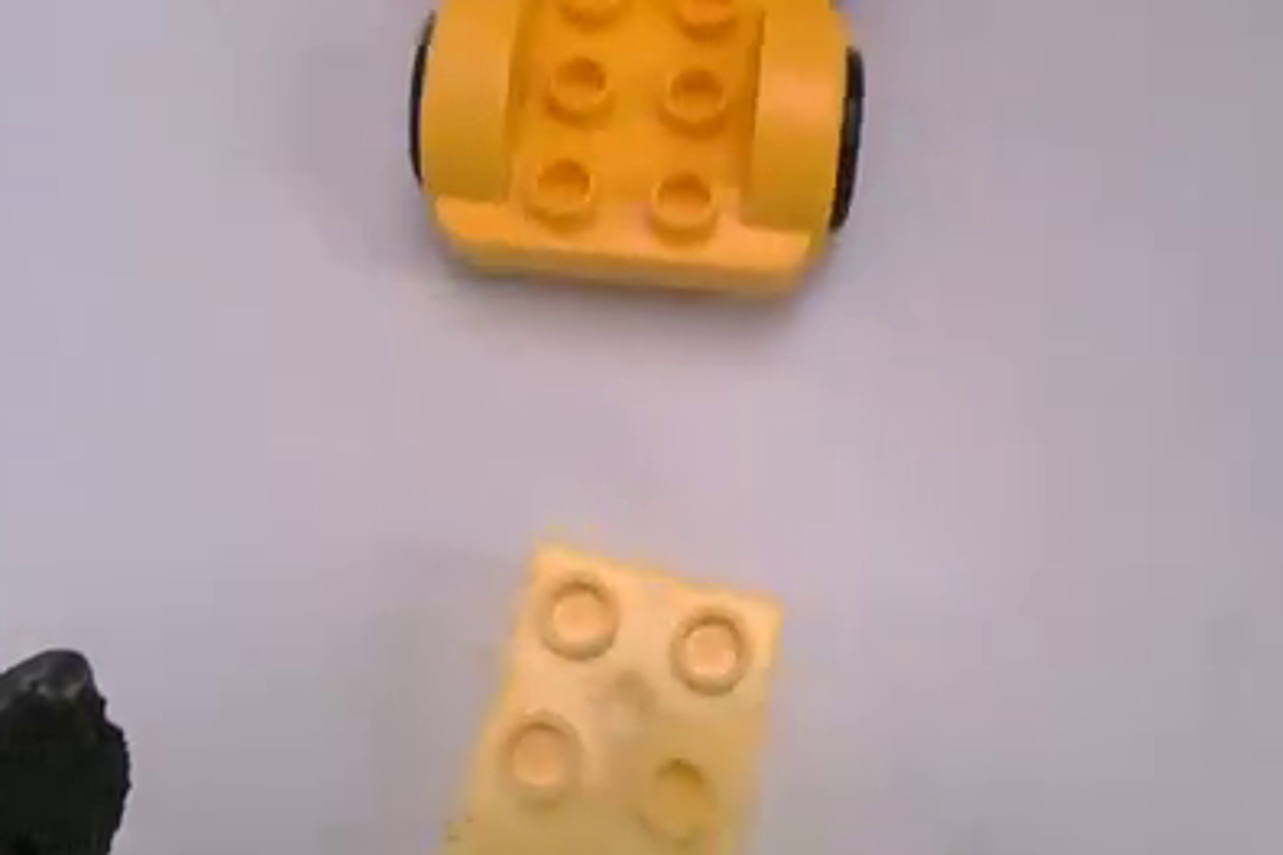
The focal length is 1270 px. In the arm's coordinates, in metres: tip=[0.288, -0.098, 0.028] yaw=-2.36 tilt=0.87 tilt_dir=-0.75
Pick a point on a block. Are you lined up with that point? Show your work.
Block: at (610, 785)
Where the gripper would land if it went straight down: (734, 757)
Gap right in the picture ~ -0.013 m
Gap up in the picture ~ -0.004 m
Picture right, in the arm's axes = (cos(yaw), sin(yaw)) = (cos(-2.36), sin(-2.36)) = (-0.710, -0.704)
Picture up, in the arm's axes = (-sin(yaw), cos(yaw)) = (0.704, -0.710)
Move = gap right * picture right + gap up * picture up = -0.013 * (-0.710, -0.704) + (-0.004) * (0.704, -0.710) = (0.006, 0.012) m
New position = tip + move = (0.288, -0.098) + (0.006, 0.012) = (0.294, -0.086) m
Length of the move = sqrt(0.006**2 + 0.012**2) = 0.013 m
Lined up (within 0.02 m)? 0.013 < 0.02, so yes
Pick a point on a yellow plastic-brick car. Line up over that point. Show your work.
Yellow plastic-brick car: at (633, 108)
Where the gripper would land if it went straight down: (734, 757)
Gap right in the picture ~ -0.014 m
Gap up in the picture ~ 0.083 m
Picture right, in the arm's axes = (cos(yaw), sin(yaw)) = (cos(-2.36), sin(-2.36)) = (-0.710, -0.704)
Picture up, in the arm's axes = (-sin(yaw), cos(yaw)) = (0.704, -0.710)
Move = gap right * picture right + gap up * picture up = -0.014 * (-0.710, -0.704) + 0.083 * (0.704, -0.710) = (0.068, -0.049) m
New position = tip + move = (0.288, -0.098) + (0.068, -0.049) = (0.356, -0.147) m
Length of the move = sqrt(0.068**2 + (-0.049)**2) = 0.084 m
Lined up before moving (within 0.02 m)? 0.084 >= 0.02, so no
